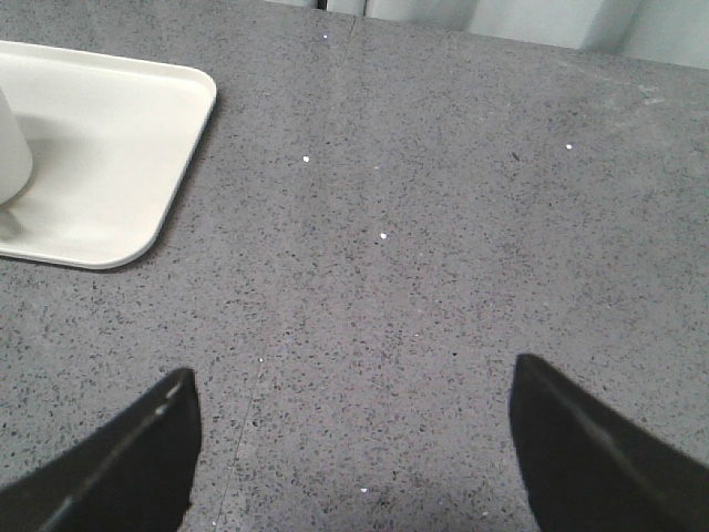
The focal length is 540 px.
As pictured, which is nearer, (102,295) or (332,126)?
(102,295)

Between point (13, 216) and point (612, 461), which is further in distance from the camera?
point (13, 216)

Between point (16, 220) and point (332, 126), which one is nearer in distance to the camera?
point (16, 220)

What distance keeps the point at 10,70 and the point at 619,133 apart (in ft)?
1.80

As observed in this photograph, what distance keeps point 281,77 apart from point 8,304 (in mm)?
300

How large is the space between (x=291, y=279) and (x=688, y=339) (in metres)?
0.27

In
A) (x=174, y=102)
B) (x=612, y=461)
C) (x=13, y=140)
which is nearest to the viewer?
(x=612, y=461)

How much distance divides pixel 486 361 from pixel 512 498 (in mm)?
80

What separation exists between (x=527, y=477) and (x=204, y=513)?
8.83 inches

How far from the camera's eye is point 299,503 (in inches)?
11.27

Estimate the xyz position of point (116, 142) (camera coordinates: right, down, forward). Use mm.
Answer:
(-194, -90, 438)

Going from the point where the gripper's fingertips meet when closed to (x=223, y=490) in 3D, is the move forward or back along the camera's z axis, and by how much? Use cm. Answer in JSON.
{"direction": "forward", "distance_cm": 17.0}

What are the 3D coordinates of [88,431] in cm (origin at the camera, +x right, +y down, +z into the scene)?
(-14.8, 9.7, 30.0)

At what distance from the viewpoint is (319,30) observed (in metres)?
0.57

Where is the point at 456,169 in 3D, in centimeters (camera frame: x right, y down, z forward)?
(8.3, -7.1, 45.4)

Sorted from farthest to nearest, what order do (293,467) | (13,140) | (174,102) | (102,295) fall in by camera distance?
(174,102)
(13,140)
(102,295)
(293,467)

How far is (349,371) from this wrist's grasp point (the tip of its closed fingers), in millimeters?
221

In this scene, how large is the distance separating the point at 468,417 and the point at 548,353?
0.07 meters

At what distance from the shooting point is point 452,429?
12.47 inches

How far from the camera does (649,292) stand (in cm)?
38.9

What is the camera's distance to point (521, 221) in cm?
42.3

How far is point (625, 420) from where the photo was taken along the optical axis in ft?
0.29

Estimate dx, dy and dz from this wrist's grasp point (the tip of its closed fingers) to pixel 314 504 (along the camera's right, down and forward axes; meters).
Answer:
(-0.024, 0.100, 0.169)

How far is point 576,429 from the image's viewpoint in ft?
0.28

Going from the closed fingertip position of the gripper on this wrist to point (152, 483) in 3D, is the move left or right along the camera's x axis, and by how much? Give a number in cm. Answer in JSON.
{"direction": "left", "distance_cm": 3.4}

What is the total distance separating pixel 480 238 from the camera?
1.341ft

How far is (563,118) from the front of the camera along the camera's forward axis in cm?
50.6
